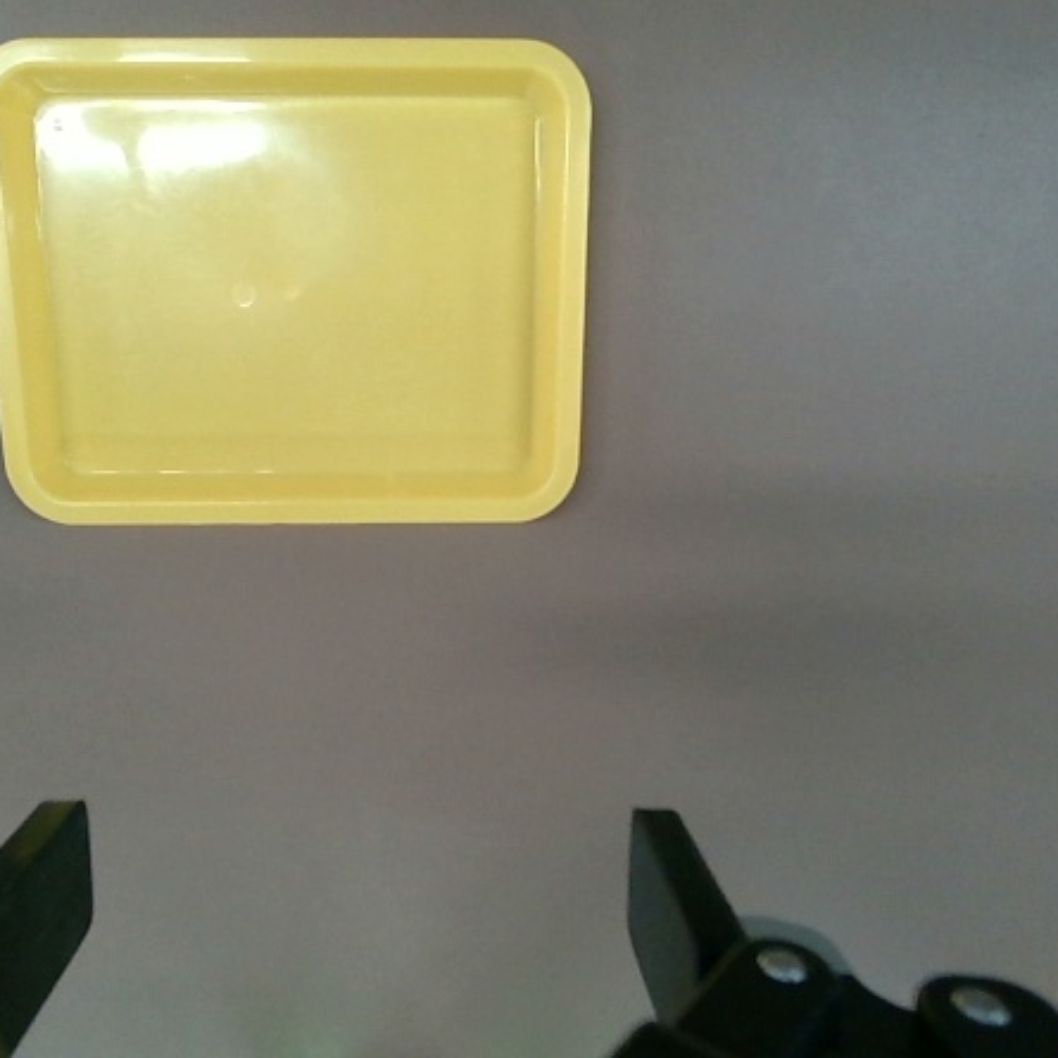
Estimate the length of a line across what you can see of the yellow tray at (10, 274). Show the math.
True span ≈ 26.7 cm
Opposite edges: (279, 39), (279, 524)
Span in the image = 524 − 39 = 485 px
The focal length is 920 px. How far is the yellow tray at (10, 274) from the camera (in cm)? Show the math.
Depth = focal length × true span / span in the image = 920 × 26.7 / 485 = 50.6 cm
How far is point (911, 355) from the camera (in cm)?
55.2
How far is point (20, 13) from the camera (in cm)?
50.5
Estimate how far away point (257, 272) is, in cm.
53.7
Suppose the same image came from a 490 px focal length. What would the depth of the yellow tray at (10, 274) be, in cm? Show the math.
Depth = focal length × true span / span in the image = 490 × 26.7 / 485 = 27.0 cm
